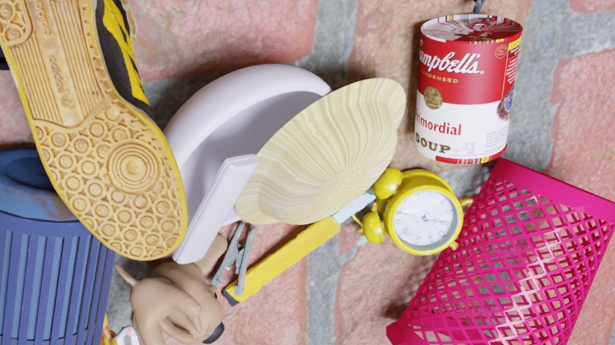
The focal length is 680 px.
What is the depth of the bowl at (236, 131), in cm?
58.7
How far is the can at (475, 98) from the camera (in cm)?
63.8
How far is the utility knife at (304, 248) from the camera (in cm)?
70.3
